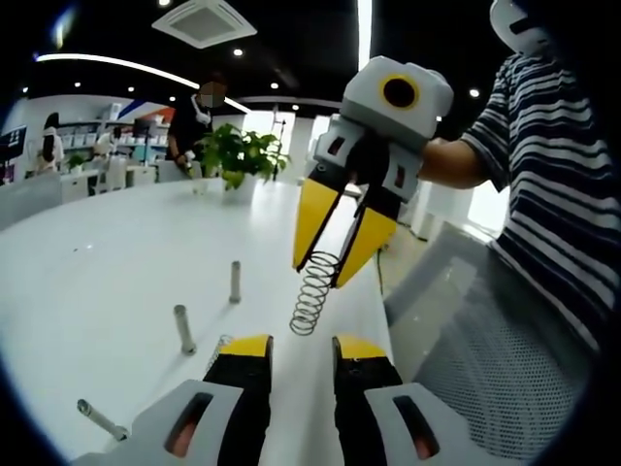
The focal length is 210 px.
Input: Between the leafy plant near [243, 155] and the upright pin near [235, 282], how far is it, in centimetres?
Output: Roughly 62.6 centimetres.
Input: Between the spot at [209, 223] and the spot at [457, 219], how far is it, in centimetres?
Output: Roughly 408.9 centimetres.
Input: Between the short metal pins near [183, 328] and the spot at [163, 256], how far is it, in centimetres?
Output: Roughly 22.6 centimetres.
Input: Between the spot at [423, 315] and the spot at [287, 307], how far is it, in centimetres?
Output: Roughly 20.1 centimetres.
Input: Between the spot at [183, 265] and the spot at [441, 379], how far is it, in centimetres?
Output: Roughly 40.5 centimetres.
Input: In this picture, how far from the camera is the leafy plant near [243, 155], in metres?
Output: Roughly 0.717 metres.
